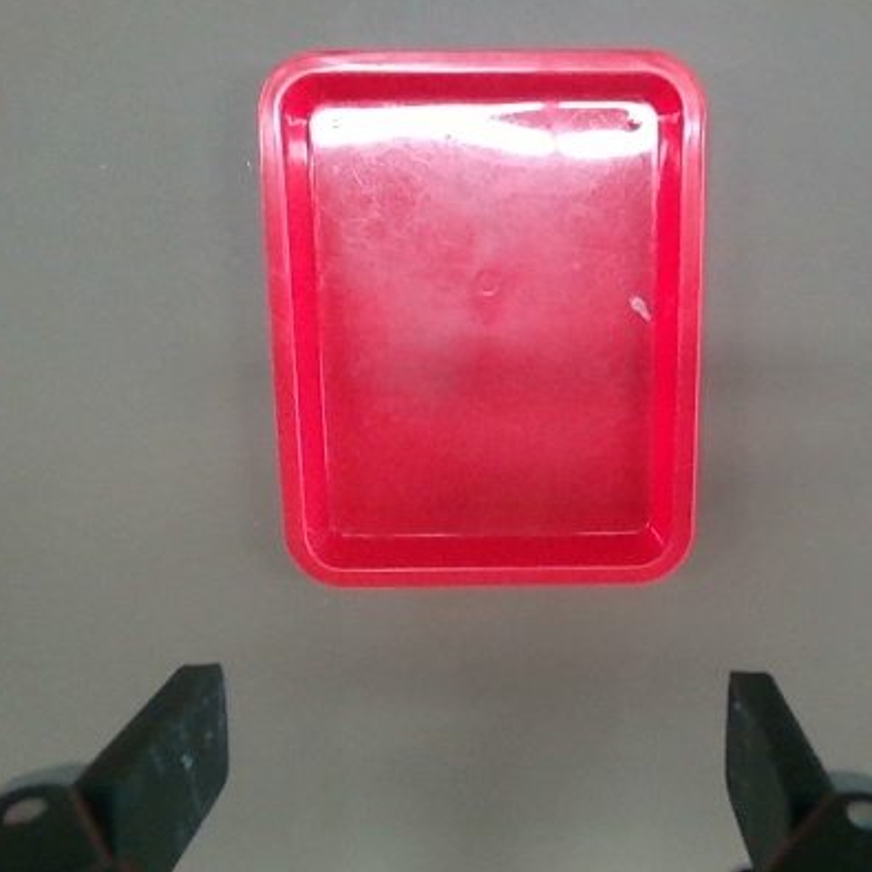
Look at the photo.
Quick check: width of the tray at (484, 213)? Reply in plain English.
Width-wise, the tray at (484, 213) comes in at 263 millimetres.
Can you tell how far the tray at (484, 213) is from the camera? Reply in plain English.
The estimated depth of the tray at (484, 213) from the camera is 540 millimetres.
